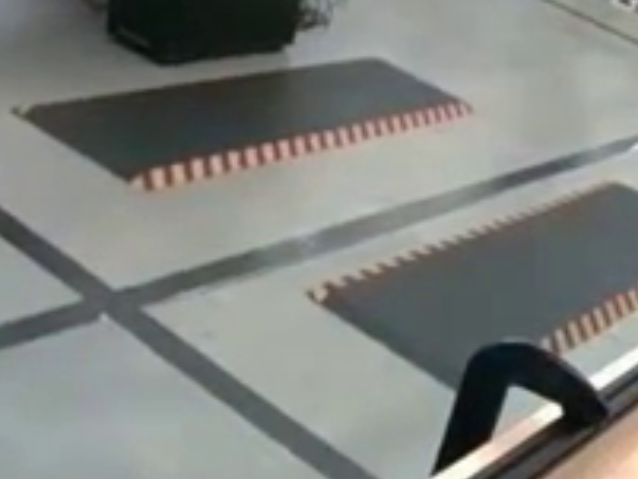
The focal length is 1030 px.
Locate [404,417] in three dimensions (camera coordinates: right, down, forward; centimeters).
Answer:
(17.0, 35.6, 208.9)

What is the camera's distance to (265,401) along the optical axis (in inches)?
81.90

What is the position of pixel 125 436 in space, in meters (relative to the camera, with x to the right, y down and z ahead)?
(-0.330, 0.351, 1.941)

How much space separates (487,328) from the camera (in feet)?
8.034

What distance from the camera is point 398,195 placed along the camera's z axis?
9.963 feet

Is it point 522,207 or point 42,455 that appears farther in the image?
point 522,207

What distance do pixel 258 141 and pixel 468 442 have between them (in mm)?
2542

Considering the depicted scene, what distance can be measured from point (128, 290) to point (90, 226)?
0.280 m

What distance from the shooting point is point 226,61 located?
3.726 meters

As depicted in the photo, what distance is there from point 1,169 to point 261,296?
0.753 m

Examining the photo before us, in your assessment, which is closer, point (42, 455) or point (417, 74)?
point (42, 455)

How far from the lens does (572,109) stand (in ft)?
13.102

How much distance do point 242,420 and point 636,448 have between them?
141.3cm

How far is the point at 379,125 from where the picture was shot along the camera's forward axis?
348.0 cm

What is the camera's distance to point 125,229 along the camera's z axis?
2608mm

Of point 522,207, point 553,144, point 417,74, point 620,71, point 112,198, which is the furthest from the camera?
point 620,71

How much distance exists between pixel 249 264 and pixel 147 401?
1.917ft

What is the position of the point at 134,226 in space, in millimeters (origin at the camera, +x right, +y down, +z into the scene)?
(-410, -22, 2633)

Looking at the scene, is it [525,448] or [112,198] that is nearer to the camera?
[525,448]

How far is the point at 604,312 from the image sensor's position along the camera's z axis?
2605 mm

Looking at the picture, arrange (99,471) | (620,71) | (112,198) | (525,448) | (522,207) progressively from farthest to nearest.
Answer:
(620,71) → (522,207) → (112,198) → (99,471) → (525,448)

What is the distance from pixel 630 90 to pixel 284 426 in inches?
116.22

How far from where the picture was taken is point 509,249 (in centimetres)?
286.0
